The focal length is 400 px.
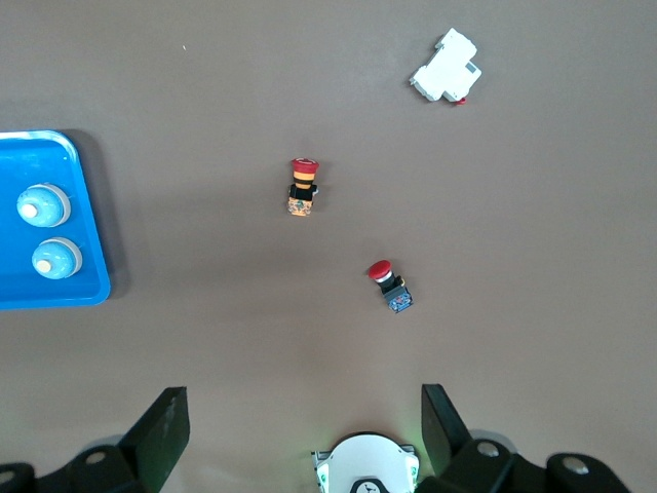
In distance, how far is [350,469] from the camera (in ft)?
2.18

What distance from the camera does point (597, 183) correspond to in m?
0.57

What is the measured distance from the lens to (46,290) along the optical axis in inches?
24.75

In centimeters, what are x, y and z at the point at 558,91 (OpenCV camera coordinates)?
(30.9, -21.2, 53.3)

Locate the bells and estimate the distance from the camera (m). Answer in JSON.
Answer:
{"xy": [43, 206], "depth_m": 0.555}

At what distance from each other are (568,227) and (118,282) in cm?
70.3

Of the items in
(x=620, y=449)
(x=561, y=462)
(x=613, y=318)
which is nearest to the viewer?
(x=561, y=462)

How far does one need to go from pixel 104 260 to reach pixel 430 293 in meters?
0.50

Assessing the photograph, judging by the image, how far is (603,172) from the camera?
56.5 centimetres

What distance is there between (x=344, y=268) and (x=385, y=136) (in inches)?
8.11

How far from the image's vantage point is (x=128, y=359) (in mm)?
677

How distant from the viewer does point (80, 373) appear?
2.257 ft

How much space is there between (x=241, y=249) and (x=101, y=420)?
436mm

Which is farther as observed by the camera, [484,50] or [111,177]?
[111,177]

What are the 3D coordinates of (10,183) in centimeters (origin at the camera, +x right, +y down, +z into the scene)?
(-47.5, -9.6, 58.3)

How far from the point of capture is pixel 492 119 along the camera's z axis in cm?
54.6

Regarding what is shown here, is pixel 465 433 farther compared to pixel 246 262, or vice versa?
pixel 246 262

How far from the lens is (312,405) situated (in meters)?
0.70
